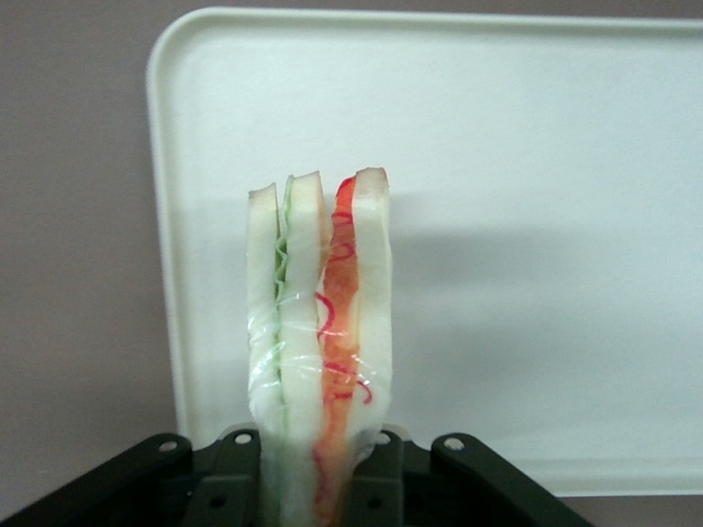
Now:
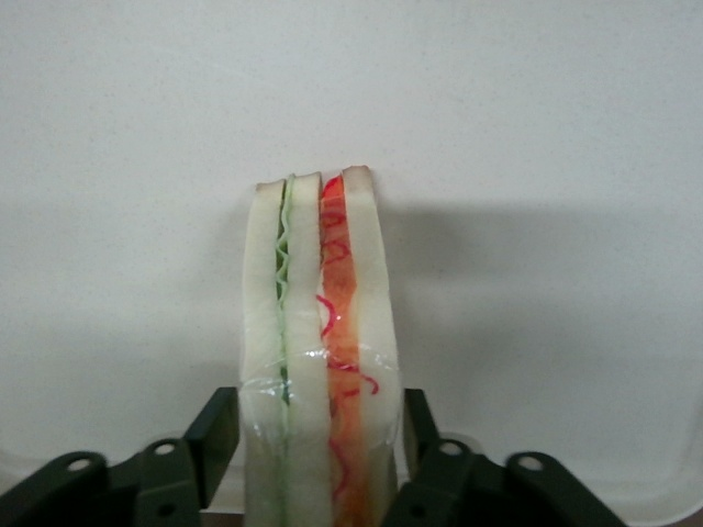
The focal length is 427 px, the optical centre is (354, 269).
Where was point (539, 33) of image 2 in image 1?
[659, 114]
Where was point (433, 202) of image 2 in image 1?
[580, 239]
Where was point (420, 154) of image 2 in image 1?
[571, 204]
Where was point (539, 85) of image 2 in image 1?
[659, 150]
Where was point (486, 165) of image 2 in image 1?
[619, 210]
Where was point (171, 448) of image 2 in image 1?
on the gripper
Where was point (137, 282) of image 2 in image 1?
hidden
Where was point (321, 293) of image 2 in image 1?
moved
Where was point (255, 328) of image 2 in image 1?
moved
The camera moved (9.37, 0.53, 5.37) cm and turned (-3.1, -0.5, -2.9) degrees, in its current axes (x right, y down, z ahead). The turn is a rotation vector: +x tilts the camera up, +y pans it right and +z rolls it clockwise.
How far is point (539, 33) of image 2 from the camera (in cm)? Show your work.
Same point in image 1: (659, 114)
Lens distortion: small
Without the rotation = (659, 114) rotated by (3.1, 0.5, 2.9) degrees = (679, 103)
Disparity in x = 679 - 539 = 140 px
Pixels from centre = 679 - 354 = 325 px
Depth = (focal length × move right - pixels from centre × move ahead) / disparity = (427 × 9.37 - 325 × 5.37) / 140 = (4000.99 - 1745.25) / 140 = 2255.74 / 140 = 16.1 cm
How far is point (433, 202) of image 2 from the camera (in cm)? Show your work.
Same point in image 1: (580, 239)
Lens distortion: small
Without the rotation = (580, 239) rotated by (3.1, 0.5, 2.9) degrees = (588, 227)
Disparity in x = 588 - 433 = 155 px
Pixels from centre = 588 - 354 = 234 px
Depth = (focal length × move right - pixels from centre × move ahead) / disparity = (427 × 9.37 - 234 × 5.37) / 155 = (4000.99 - 1256.58) / 155 = 2744.41 / 155 = 17.7 cm
